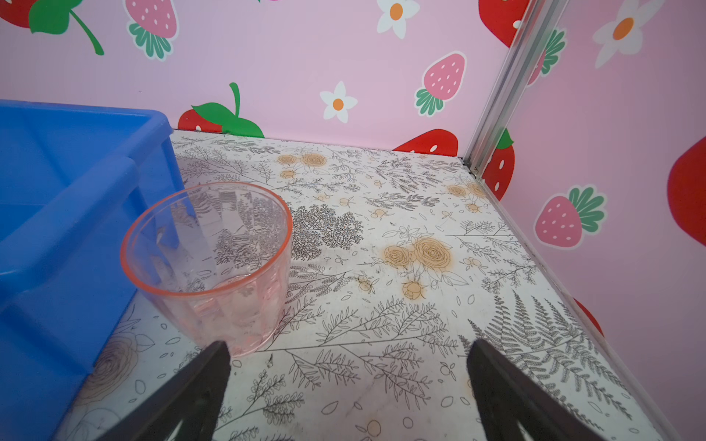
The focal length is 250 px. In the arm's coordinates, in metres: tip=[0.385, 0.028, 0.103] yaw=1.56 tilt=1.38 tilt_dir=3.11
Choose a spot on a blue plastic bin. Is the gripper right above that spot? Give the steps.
Blue plastic bin: pixel (64, 219)
Going straight down, the gripper lands at: (328, 432)
Error right in the image ≈ -0.137 m
Error up in the image ≈ 0.050 m
Image right, in the arm's axes = (cos(yaw), sin(yaw)) = (cos(1.56), sin(1.56)) = (0.011, 1.000)
Image up, in the arm's axes = (-sin(yaw), cos(yaw)) = (-1.000, 0.011)
Move = error right * image right + error up * image up = -0.137 * (0.011, 1.000) + 0.050 * (-1.000, 0.011) = (-0.052, -0.136) m
New position = tip + move = (0.385, 0.028) + (-0.052, -0.136) = (0.333, -0.108) m
Length of the move = sqrt((-0.052)^2 + (-0.136)^2) = 0.146 m
Lined up (within 0.02 m)? 0.146 >= 0.02, so no
